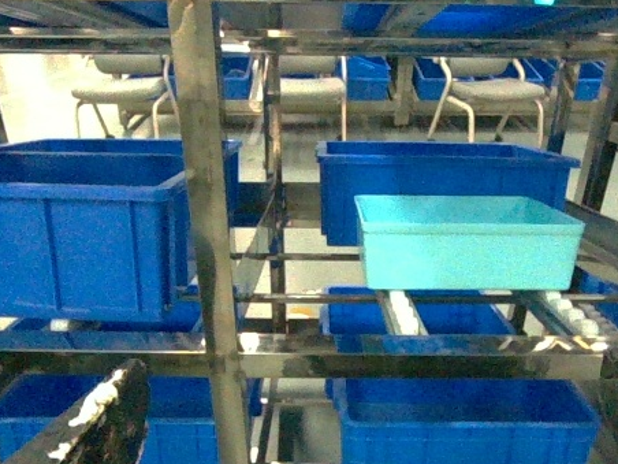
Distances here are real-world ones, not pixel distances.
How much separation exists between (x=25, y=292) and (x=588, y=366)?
682 mm

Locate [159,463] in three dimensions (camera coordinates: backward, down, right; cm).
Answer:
(-89.7, 37.8, -24.5)

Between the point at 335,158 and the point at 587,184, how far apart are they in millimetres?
664

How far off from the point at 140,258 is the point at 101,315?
0.302 ft

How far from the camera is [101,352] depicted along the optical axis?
637mm

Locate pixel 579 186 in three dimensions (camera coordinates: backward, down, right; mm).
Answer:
(-1309, -109, 648)

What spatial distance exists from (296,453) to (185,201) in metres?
0.889

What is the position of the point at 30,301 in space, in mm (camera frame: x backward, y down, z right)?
(-679, 85, -337)

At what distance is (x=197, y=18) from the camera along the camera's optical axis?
491 mm

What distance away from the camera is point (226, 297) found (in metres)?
0.602

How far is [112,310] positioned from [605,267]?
853 millimetres

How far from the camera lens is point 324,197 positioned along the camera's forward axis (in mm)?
1030

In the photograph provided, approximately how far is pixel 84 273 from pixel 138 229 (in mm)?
89

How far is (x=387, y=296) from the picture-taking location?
31.86 inches

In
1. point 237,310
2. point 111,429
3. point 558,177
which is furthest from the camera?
point 558,177

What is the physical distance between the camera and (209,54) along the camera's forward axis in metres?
0.506

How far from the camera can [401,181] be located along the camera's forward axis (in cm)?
101.4

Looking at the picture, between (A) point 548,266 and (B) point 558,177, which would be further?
(B) point 558,177

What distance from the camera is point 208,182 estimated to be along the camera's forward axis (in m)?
0.553

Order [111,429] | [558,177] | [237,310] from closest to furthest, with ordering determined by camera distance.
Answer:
[111,429]
[237,310]
[558,177]

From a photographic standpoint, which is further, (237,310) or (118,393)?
(237,310)

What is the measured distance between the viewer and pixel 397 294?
799 mm

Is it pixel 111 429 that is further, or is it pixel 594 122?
pixel 594 122
